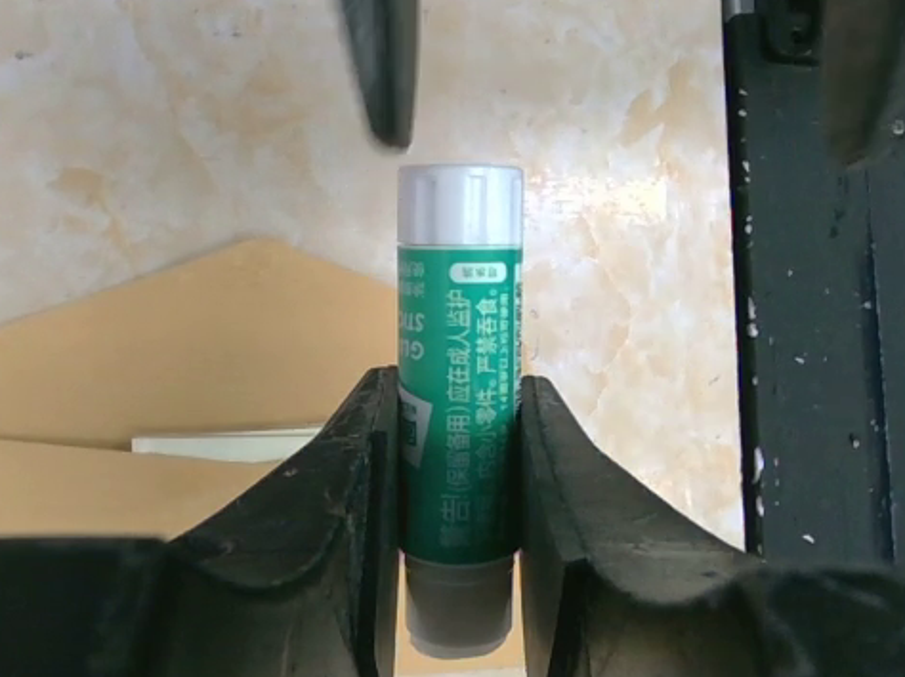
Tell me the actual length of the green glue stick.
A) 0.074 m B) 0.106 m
A)
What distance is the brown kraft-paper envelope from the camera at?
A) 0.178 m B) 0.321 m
B)
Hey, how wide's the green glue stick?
0.017 m.
